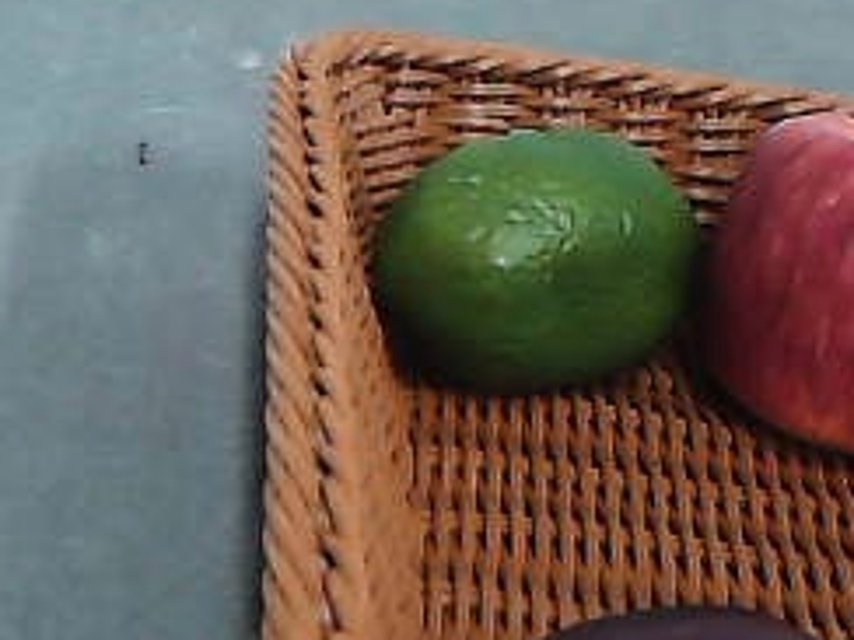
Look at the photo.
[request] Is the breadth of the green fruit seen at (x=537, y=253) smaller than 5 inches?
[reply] Yes.
